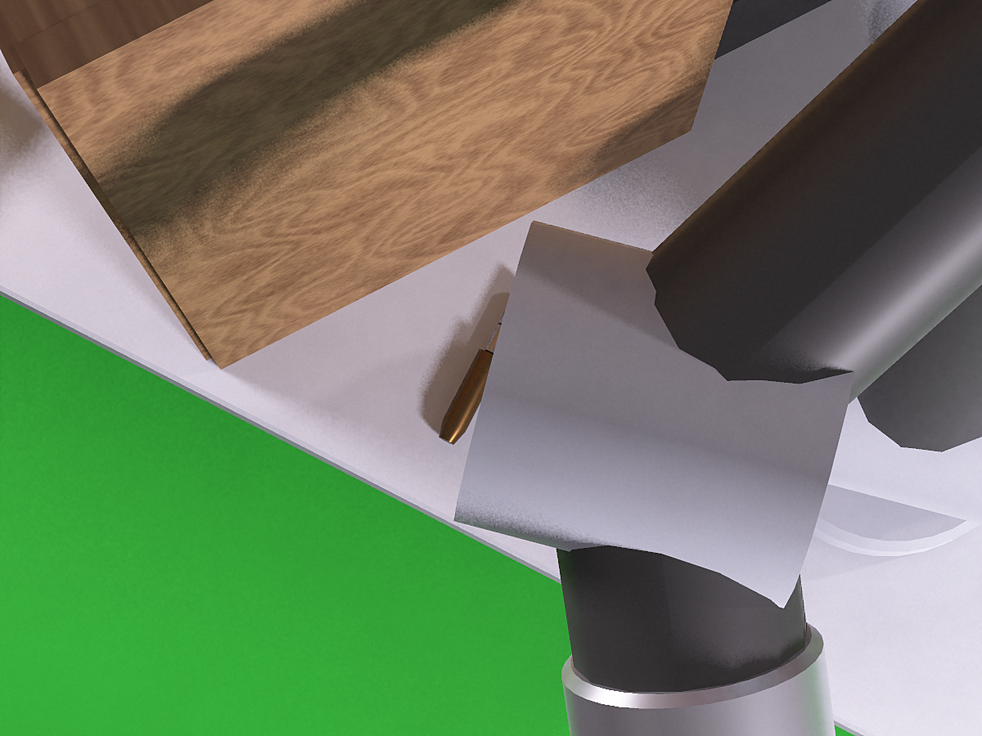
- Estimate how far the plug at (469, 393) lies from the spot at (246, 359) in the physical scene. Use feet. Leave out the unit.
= 0.3
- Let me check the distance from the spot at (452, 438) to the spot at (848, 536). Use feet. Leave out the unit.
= 0.5
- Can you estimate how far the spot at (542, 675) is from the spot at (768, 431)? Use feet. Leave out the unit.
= 3.6
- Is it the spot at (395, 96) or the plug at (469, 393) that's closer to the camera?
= spot at (395, 96)
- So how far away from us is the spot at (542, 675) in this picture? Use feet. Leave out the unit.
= 6.3
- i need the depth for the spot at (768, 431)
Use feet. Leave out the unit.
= 2.8
